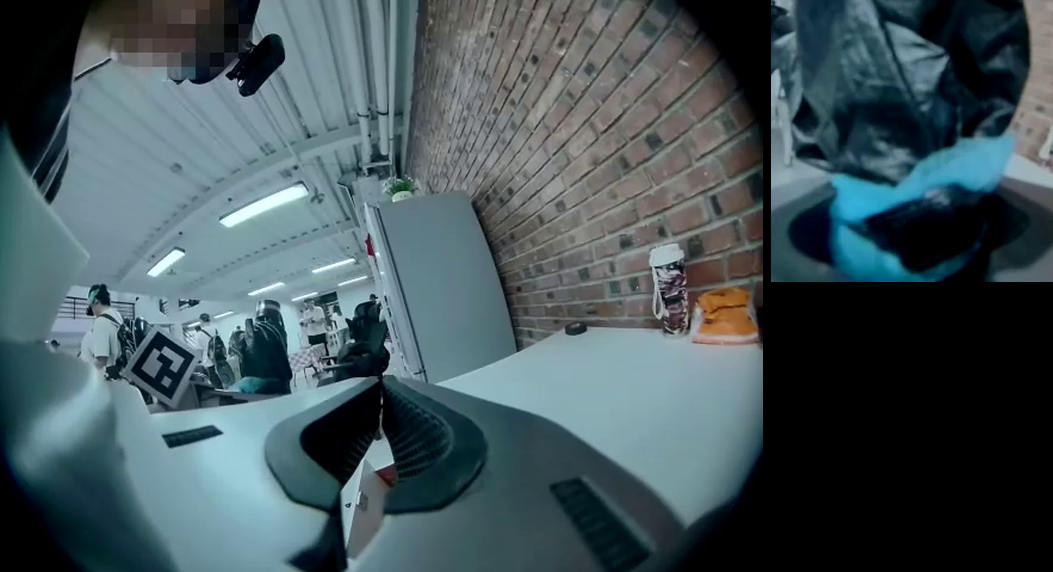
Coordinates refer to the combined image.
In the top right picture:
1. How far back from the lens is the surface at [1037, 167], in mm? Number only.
665
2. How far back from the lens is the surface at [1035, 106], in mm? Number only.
680
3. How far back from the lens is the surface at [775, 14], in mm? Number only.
934
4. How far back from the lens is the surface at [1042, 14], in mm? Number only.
561
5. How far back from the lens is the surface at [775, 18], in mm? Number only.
942
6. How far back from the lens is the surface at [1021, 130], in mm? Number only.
737
